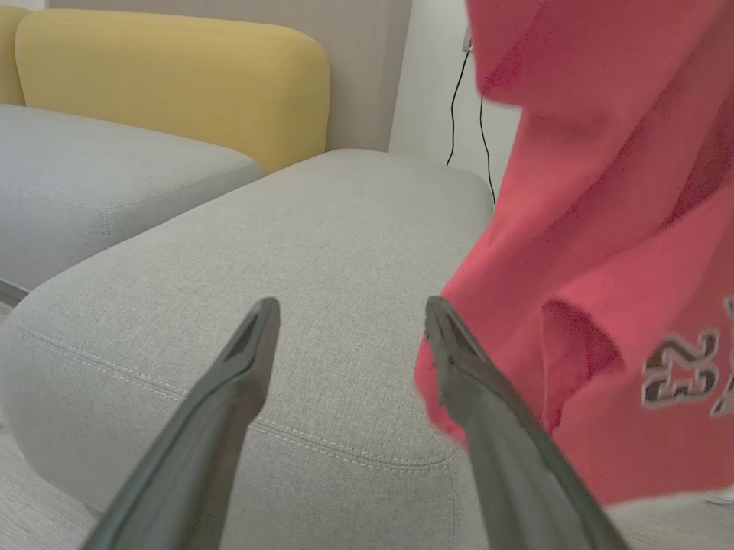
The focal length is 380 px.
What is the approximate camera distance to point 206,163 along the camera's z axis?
3.040ft

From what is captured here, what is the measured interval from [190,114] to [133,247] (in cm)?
81.7

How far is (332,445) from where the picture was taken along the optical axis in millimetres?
327

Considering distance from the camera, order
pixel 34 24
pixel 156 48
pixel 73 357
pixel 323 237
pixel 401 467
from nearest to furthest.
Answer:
pixel 401 467
pixel 73 357
pixel 323 237
pixel 156 48
pixel 34 24

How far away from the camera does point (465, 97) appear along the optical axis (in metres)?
1.299

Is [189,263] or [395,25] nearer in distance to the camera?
[189,263]

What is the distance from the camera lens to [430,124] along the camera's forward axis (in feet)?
4.513

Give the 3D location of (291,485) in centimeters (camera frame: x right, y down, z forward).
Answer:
(-6.4, 17.9, 32.2)

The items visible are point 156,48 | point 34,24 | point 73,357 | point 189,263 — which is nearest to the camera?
point 73,357

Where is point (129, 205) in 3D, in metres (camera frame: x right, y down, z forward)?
(-0.444, -0.130, 0.685)

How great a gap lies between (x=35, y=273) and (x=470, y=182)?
104.9cm

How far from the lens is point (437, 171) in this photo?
1.111 metres

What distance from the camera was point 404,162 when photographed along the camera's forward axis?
116.5 centimetres

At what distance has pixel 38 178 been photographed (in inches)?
27.94

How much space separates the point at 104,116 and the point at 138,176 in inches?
29.43

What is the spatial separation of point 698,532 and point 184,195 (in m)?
1.146

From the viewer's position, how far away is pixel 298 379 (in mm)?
356

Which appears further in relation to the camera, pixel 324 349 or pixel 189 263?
pixel 189 263

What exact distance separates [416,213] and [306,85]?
2.008 feet

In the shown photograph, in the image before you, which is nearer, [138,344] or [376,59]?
[138,344]

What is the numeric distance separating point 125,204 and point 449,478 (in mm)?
701

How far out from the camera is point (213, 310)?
0.405 m

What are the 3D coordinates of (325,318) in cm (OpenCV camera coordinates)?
(-4.7, 4.8, 41.8)
